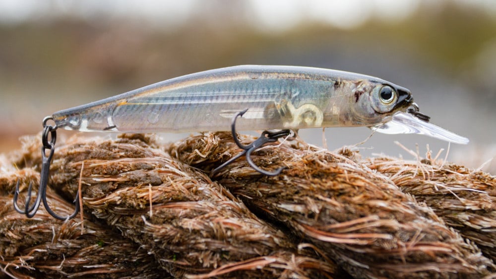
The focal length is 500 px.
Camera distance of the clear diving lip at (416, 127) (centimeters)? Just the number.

11.8

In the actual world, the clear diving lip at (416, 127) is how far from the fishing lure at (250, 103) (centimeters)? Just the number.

4.0

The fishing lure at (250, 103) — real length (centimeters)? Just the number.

9.9

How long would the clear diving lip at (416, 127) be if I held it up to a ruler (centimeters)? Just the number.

2.3

